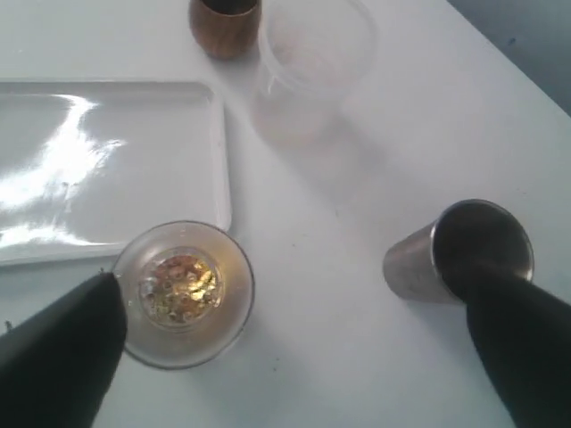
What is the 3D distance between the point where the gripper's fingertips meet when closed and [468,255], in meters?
0.308

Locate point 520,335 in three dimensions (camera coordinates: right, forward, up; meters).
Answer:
(0.051, 0.096, -0.031)

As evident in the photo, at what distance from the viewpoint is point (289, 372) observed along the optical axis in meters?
0.406

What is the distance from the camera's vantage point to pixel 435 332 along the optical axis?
1.473 feet

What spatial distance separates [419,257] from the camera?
13.89 inches

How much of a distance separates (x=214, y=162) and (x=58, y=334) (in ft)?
1.200

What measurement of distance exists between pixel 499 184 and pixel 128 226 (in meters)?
0.414

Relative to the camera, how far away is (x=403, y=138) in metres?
0.508

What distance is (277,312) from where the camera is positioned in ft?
1.378

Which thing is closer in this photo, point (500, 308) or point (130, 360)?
point (500, 308)

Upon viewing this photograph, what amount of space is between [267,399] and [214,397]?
4.7 centimetres

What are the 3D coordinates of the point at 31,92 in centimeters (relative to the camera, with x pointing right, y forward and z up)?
(-24.5, 43.0, 9.8)

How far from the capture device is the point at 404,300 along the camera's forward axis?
451 mm

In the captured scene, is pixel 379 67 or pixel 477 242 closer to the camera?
pixel 477 242

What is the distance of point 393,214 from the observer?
1.565ft

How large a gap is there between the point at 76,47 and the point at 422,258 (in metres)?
0.393

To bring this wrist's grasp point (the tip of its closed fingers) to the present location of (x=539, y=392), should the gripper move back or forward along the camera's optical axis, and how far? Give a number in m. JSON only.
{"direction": "back", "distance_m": 0.029}

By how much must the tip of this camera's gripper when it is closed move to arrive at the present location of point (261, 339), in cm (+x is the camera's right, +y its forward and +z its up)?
(-2.2, 29.0, -10.2)

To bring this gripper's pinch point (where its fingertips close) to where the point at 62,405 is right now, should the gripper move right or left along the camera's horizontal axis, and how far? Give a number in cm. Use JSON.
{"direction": "left", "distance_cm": 4.8}

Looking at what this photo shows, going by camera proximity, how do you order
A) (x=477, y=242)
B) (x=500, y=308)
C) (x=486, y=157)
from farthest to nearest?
(x=486, y=157) → (x=477, y=242) → (x=500, y=308)

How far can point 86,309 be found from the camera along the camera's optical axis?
10.1 centimetres

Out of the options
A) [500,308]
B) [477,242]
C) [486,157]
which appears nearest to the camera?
[500,308]

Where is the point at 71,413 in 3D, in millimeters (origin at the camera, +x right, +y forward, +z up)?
(-46, 95, -47)

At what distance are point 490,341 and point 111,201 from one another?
0.376 metres

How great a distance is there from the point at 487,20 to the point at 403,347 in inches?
18.12

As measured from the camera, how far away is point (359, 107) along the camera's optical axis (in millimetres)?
507
